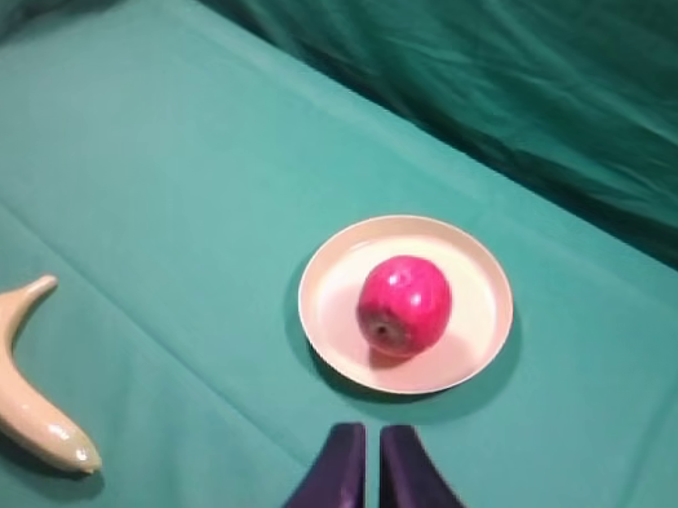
Can I get the width of the apple at (404,301), in cm? 7.1 centimeters
What's the plate at (341,263)'s width, in cm? 18.2 centimeters
I want the one farther from the camera, the apple at (404,301) or the plate at (341,263). The plate
Camera-to-banana at (9,401) range, in cm? 47.4 centimeters
